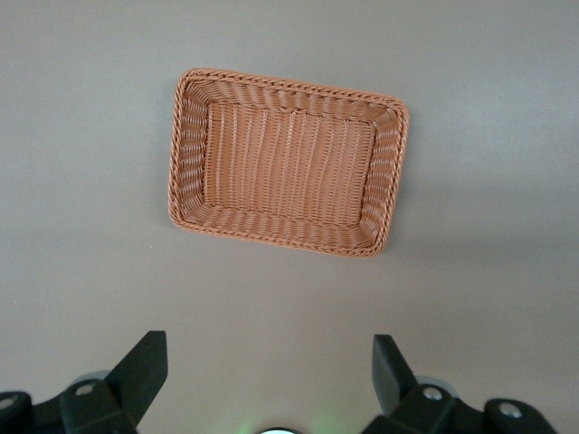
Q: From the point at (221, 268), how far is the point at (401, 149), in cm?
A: 36.2 centimeters
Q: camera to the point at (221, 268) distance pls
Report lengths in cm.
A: 62.5 centimeters
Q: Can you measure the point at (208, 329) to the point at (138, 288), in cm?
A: 14.8 centimeters
